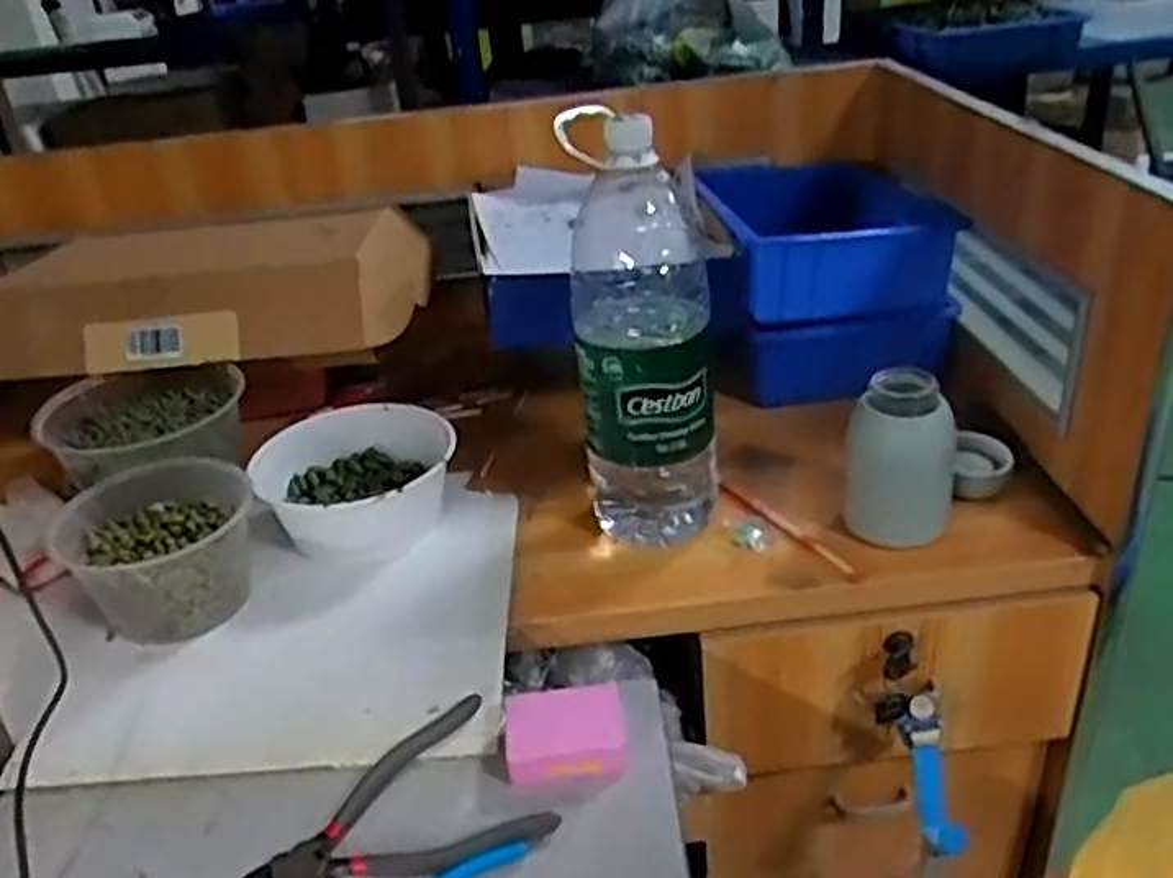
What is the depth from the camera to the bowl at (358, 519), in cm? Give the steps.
Opposite edges: (246, 471), (447, 471)
Actual span across the view ≈ 17.1 cm
Span in the image = 447 − 246 = 201 px
Focal length ≈ 960 px
Depth = focal length × actual span / span in the image = 960 × 17.1 / 201 = 81.7 cm
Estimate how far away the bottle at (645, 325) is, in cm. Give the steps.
Opposite edges: (623, 113), (665, 546)
Actual span across the view ≈ 32.9 cm
Span in the image = √((665 − 623)² + (546 − 113)²) = 435 px
Depth = focal length × actual span / span in the image = 960 × 32.9 / 435 = 72.6 cm
